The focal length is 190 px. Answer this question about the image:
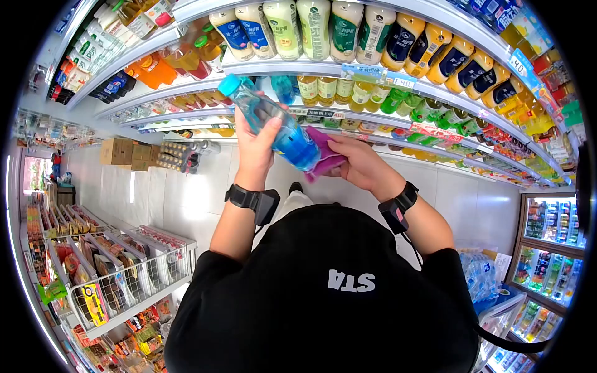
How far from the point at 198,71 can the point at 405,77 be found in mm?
591

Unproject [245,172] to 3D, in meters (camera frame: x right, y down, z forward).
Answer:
(-0.092, -0.024, 0.323)

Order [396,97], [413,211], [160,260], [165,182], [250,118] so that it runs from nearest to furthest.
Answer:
[250,118]
[413,211]
[396,97]
[160,260]
[165,182]

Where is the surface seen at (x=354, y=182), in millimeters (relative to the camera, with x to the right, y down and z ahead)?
(107, -9, 357)

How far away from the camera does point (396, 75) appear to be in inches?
14.57

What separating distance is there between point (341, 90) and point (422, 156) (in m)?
0.911

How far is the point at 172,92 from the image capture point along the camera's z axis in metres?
0.570

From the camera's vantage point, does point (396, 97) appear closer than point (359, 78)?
No

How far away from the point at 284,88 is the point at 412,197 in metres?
0.508

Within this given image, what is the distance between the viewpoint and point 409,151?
1108 millimetres

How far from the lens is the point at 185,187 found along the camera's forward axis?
59.09 inches

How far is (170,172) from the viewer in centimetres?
150.1

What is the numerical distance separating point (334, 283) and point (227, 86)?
0.897 feet

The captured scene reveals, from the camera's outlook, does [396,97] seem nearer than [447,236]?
No

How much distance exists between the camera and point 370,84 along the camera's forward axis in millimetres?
474

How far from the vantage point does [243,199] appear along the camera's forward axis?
0.333 meters

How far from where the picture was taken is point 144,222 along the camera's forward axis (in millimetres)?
1476

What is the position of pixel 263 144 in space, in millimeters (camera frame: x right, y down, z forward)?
(-53, -63, 281)

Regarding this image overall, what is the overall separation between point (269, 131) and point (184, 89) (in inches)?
22.53

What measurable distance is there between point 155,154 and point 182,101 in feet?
3.051

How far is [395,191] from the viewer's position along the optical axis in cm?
31.5

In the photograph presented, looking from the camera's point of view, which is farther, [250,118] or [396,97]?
[396,97]

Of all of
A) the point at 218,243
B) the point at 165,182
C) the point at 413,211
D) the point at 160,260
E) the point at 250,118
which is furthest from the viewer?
the point at 165,182
